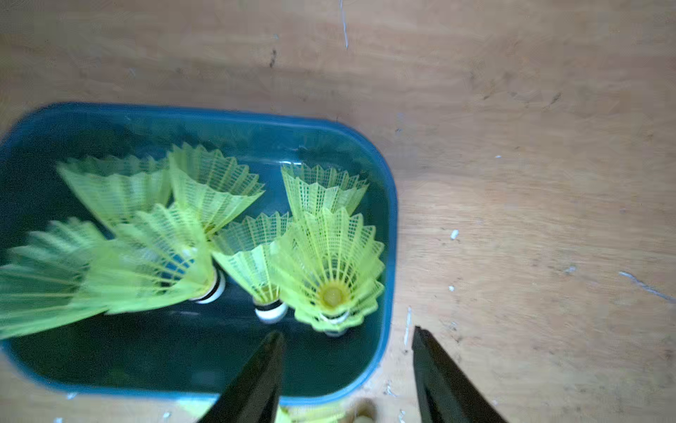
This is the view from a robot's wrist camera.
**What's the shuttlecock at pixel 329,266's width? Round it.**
My estimate is 6 centimetres.

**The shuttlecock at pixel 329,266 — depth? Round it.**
Its depth is about 14 centimetres.

